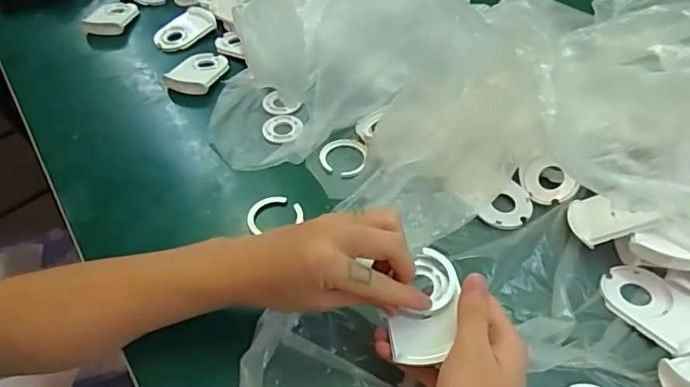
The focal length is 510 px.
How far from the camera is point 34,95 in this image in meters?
0.61

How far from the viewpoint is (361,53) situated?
22.18 inches

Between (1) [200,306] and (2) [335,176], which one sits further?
(2) [335,176]

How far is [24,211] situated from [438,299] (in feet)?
5.25

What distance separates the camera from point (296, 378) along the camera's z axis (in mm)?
374

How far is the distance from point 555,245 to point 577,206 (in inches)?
2.22

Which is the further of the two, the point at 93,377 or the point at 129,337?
the point at 93,377

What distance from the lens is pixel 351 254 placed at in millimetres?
337

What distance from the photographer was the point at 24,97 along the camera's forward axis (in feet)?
2.00

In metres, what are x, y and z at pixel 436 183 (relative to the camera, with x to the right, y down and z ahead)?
(0.085, -0.010, 0.475)

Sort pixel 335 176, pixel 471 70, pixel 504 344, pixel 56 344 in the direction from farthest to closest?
1. pixel 335 176
2. pixel 471 70
3. pixel 56 344
4. pixel 504 344

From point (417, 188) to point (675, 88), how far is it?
25.9cm

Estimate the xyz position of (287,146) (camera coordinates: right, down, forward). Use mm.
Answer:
(-61, -50, 545)

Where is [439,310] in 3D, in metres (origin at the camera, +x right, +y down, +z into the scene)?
(0.067, 0.083, 0.363)

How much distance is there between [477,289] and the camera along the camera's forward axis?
33.9 centimetres

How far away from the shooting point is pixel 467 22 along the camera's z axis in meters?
0.41

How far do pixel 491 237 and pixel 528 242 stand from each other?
0.04 metres

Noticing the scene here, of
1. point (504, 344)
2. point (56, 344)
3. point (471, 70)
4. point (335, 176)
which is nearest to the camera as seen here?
point (504, 344)

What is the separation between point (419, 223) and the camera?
45.2 centimetres

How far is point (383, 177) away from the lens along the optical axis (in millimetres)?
471

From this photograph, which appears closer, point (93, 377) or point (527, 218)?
point (527, 218)

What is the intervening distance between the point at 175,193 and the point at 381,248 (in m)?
0.26

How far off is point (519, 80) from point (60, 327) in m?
0.40
